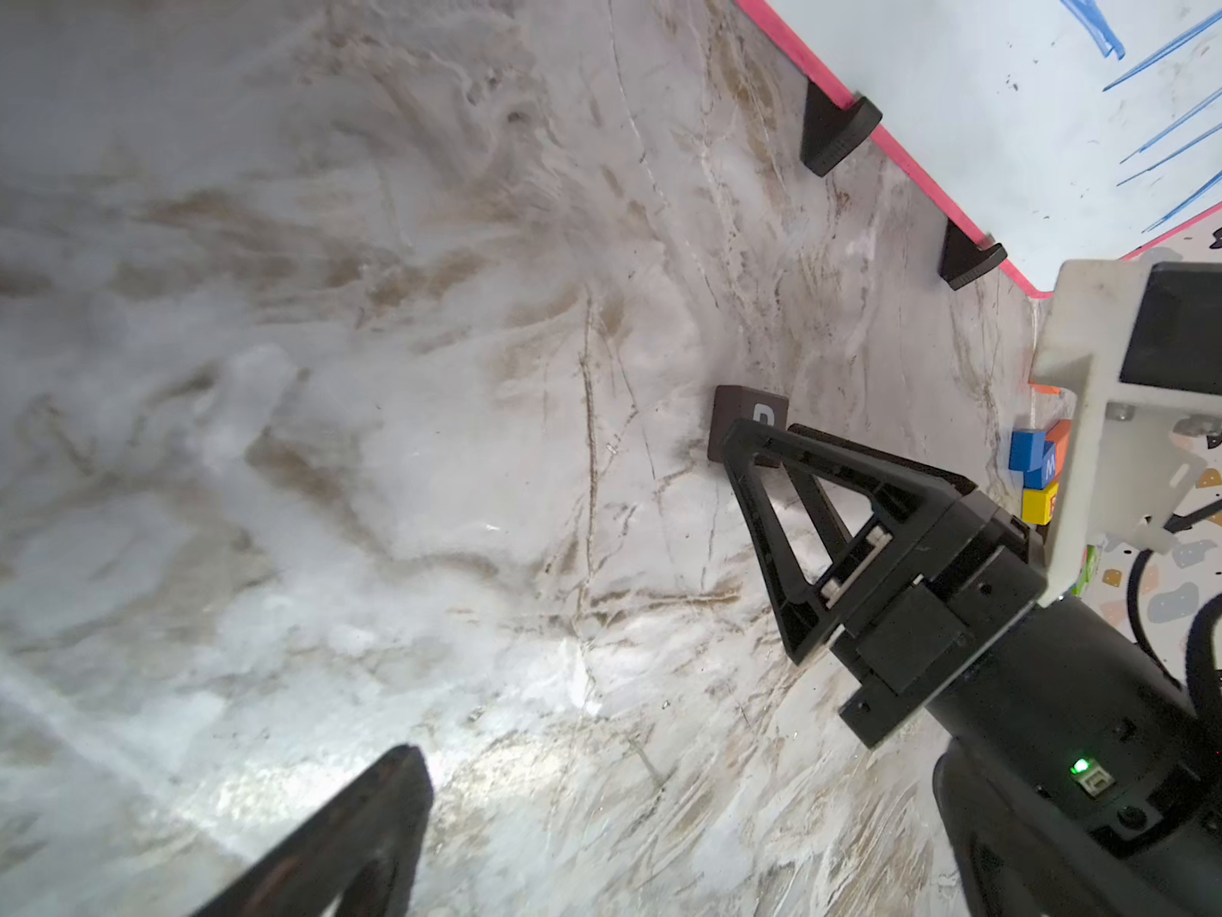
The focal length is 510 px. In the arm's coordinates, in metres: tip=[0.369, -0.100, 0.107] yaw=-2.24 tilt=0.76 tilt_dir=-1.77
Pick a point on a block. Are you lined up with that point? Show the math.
Block: at (735, 403)
Spot straight below the gripper: (497, 609)
Gap right in the image: about 0.092 m
Gap up in the image: about 0.060 m
Image right, in the arm's axes = (cos(yaw), sin(yaw)) = (cos(-2.24), sin(-2.24)) = (-0.620, -0.784)
Image up, in the arm's axes = (-sin(yaw), cos(yaw)) = (0.784, -0.620)
Move = gap right * image right + gap up * image up = 0.092 * (-0.620, -0.784) + 0.060 * (0.784, -0.620) = (-0.010, -0.109) m
New position = tip + move = (0.369, -0.100) + (-0.010, -0.109) = (0.359, -0.209) m
Length of the move = sqrt((-0.010)^2 + (-0.109)^2) = 0.109 m
Lined up (within 0.02 m)? 0.109 >= 0.02, so no
